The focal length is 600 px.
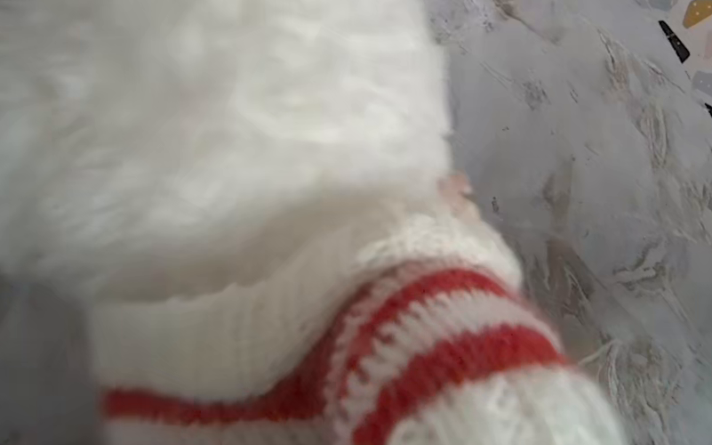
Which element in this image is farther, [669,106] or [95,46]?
[669,106]

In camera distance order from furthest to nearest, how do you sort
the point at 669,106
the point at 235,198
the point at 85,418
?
1. the point at 669,106
2. the point at 85,418
3. the point at 235,198

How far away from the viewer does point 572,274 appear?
0.37m

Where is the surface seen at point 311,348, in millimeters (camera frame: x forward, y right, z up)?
(92, -6, -16)

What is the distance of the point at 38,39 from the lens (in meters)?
0.11

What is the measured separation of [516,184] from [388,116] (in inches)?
10.92

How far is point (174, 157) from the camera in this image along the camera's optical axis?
0.342 ft

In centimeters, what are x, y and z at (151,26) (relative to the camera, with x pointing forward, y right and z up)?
(10.4, -3.5, 3.2)

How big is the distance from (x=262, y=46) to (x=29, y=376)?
0.15 metres

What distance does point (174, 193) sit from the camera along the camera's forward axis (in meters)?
0.10

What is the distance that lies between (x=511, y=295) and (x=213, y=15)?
0.07 m

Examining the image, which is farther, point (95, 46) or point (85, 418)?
point (85, 418)

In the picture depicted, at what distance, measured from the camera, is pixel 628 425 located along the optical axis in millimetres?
356

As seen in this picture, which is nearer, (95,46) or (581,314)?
(95,46)

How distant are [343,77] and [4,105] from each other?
0.06 metres

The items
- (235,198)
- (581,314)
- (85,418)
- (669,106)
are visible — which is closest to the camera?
(235,198)

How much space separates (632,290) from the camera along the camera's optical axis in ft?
1.32

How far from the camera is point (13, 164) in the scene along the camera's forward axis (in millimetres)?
107

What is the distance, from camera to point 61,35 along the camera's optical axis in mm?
107

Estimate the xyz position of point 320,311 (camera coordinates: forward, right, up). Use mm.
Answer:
(92, -5, -12)

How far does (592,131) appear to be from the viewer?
0.45m

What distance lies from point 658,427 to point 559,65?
0.819ft

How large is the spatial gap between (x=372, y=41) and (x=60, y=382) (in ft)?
0.53
